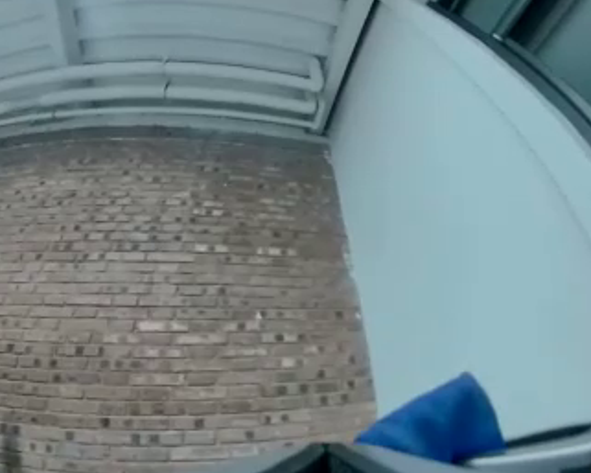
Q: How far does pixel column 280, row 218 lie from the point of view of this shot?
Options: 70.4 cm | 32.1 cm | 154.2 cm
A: 154.2 cm
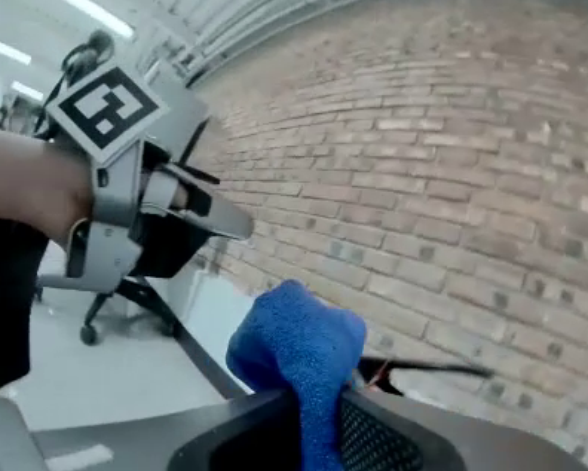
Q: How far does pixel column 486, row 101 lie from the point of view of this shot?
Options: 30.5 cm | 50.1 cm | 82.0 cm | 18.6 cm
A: 50.1 cm
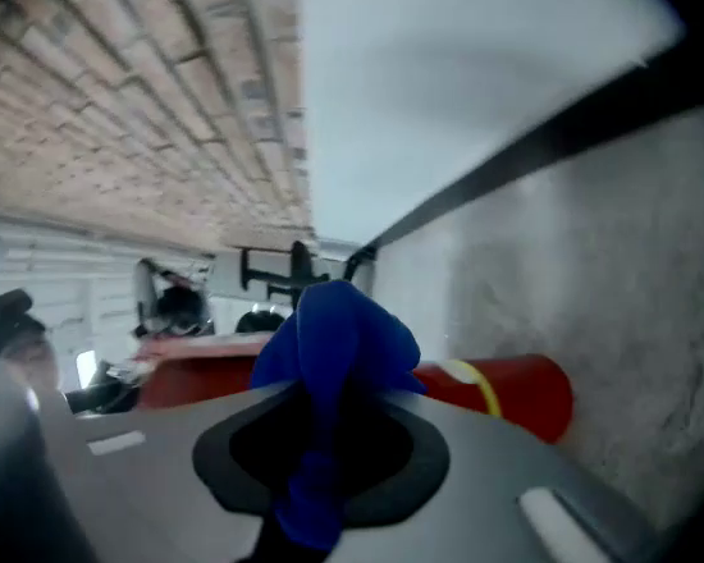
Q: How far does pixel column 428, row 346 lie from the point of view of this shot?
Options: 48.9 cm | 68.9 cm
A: 48.9 cm
